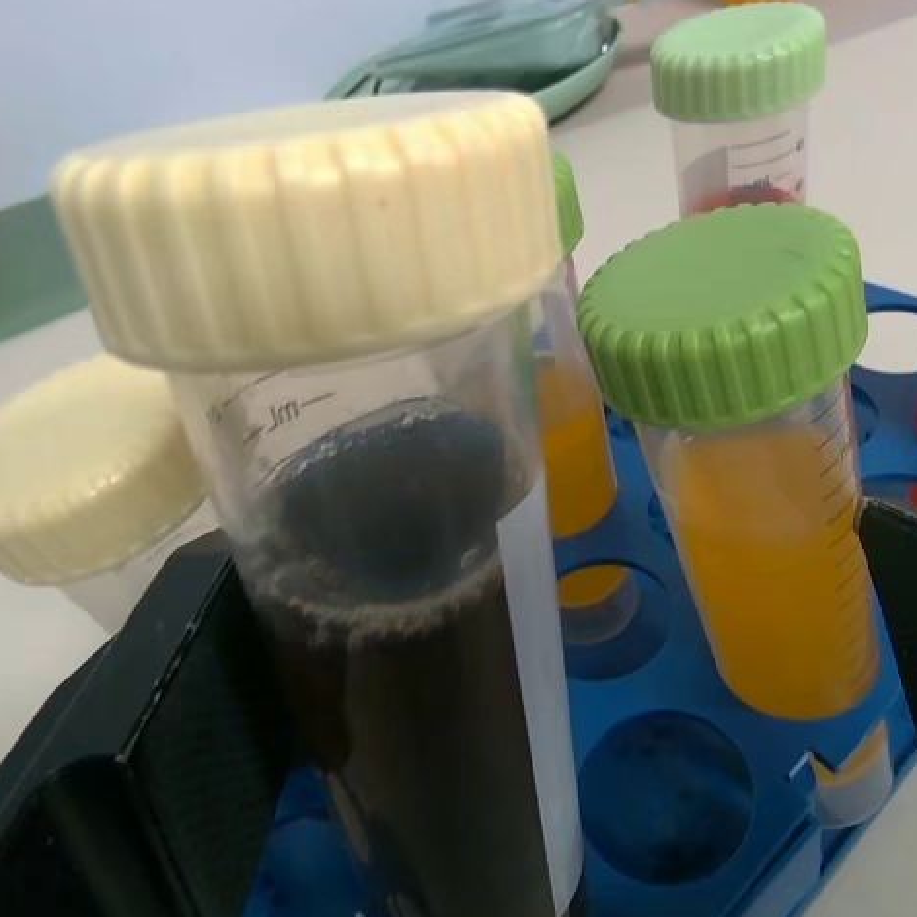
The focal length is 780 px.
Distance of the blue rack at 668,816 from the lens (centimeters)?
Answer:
12.6 centimeters
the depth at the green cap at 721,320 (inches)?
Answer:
3.4 inches
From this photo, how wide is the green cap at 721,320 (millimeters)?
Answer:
32 millimeters
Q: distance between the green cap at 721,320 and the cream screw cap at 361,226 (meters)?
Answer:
0.051 meters
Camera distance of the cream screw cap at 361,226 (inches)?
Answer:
1.8 inches
